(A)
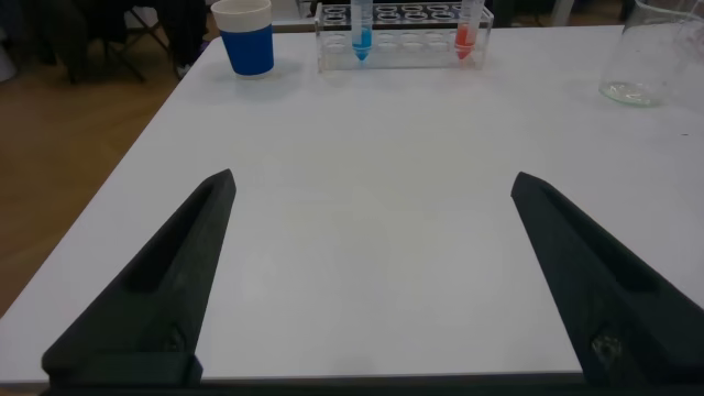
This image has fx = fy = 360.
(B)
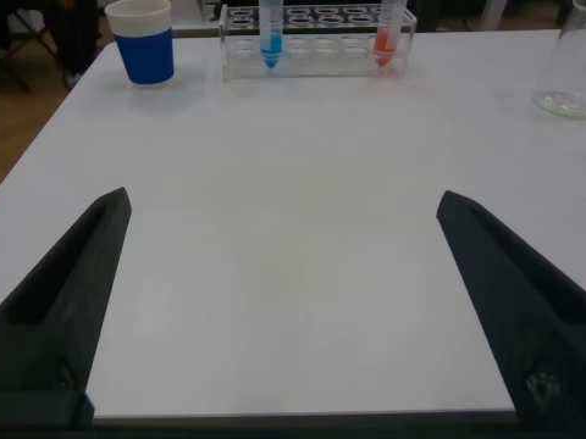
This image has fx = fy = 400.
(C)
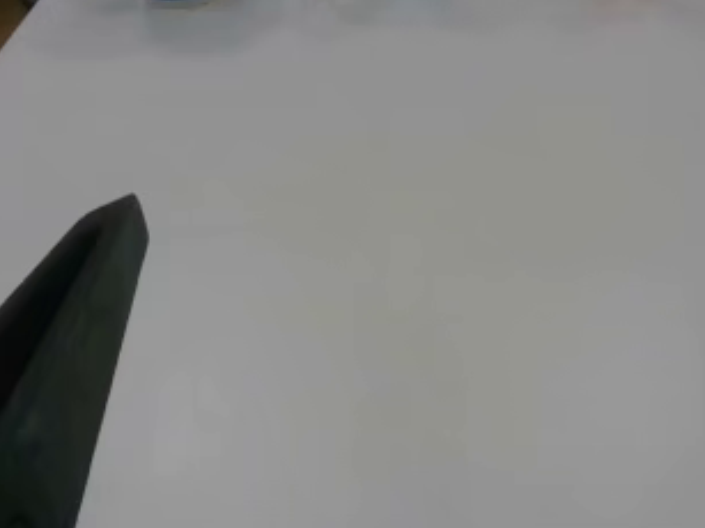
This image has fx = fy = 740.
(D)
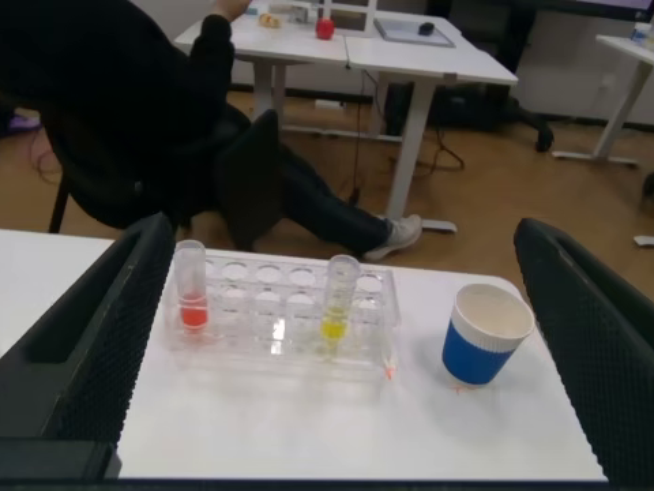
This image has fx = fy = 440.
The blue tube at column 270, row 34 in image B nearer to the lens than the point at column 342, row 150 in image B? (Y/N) N
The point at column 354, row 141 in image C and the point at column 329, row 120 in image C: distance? 2.3 cm
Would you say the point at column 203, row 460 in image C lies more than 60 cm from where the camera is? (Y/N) N
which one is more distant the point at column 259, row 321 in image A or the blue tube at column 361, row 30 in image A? The blue tube at column 361, row 30 in image A
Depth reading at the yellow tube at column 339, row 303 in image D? 43.3 cm
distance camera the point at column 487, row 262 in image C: 31.6 cm
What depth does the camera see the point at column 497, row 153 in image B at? 40.7 cm
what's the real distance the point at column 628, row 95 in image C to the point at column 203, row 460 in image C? 29.9 cm
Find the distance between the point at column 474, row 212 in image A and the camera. 30.6 cm
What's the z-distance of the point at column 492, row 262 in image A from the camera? 26.9 cm
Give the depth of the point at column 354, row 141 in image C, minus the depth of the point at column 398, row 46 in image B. -14.2 cm
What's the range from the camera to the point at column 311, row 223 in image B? 32.3 cm
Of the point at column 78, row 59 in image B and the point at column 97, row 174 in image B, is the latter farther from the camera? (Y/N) N
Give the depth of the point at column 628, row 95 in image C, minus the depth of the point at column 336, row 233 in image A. 11.1 cm
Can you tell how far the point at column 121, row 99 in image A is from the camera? 200.3 cm
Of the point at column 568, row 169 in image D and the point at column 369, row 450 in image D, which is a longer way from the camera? The point at column 568, row 169 in image D
